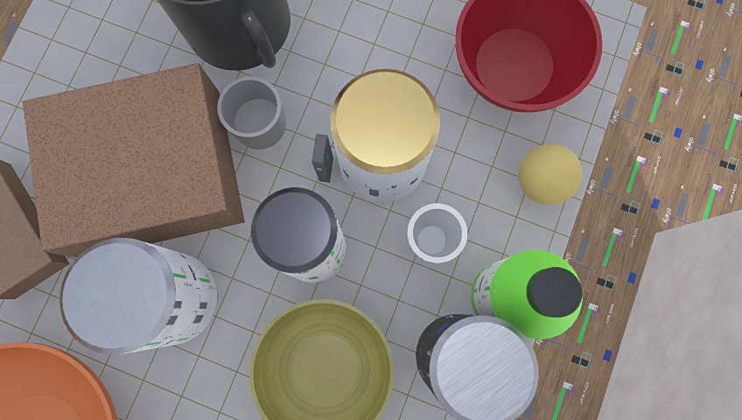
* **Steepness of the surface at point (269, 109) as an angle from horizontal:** 0°
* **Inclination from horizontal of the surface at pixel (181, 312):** 90°
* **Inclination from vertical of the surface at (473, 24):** 25°
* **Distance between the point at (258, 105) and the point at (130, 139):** 4 in
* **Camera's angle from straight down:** 10°
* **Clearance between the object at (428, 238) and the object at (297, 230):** 2 in
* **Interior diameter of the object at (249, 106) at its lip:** 2 in
